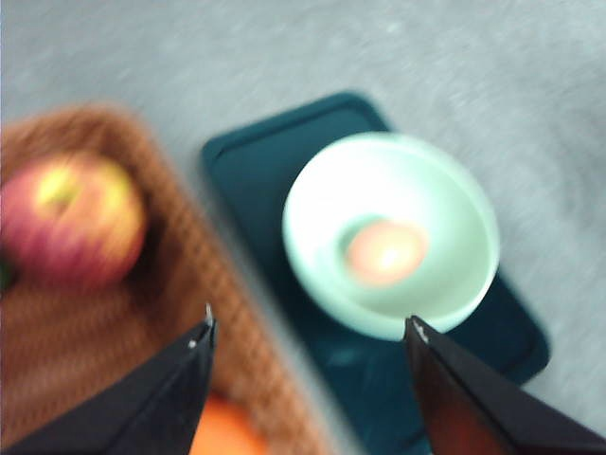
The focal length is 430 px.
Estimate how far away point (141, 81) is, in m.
0.355
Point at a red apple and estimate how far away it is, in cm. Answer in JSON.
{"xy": [74, 223], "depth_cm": 21.5}
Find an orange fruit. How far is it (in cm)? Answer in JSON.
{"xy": [225, 431], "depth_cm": 20.8}
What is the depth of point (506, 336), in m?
0.320
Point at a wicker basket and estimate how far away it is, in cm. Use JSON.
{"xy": [70, 345], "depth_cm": 25.4}
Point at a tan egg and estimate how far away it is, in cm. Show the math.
Pixel: (388, 250)
Endpoints: (346, 250), (425, 256)
Size in the image = √((425 - 346)² + (256 - 250)²) = 79 px
Real size ≈ 5.7 cm
Depth = focal length · real size / size in the image = 430 · 5.7 / 79 = 31.0 cm
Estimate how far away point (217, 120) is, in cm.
35.3
